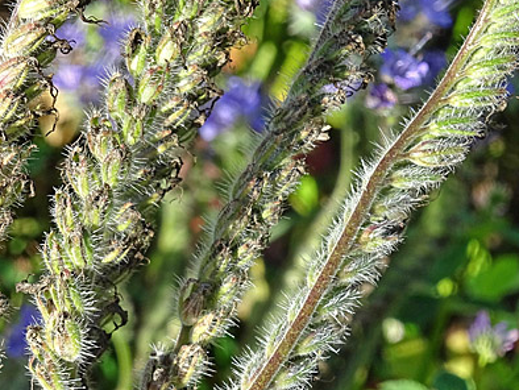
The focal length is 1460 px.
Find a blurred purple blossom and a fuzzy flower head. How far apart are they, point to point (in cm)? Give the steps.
Blurred purple blossom: at (411, 67), depth ≈ 26.8 cm
Fuzzy flower head: at (90, 55), depth ≈ 32.7 cm
Offset across the image ≈ 6.4 cm
Depth offset = 32.7 - 26.8 = 5.9 cm
Total distance = √(offset across the image² + depth offset²) = √(6.4² + 5.9²) = 8.7 cm
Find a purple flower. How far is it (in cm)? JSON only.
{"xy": [235, 108], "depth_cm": 33.4}
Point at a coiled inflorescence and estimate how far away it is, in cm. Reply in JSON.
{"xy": [254, 218], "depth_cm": 18.8}
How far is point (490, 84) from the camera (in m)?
0.18
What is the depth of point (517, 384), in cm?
35.0
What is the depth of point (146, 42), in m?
0.18
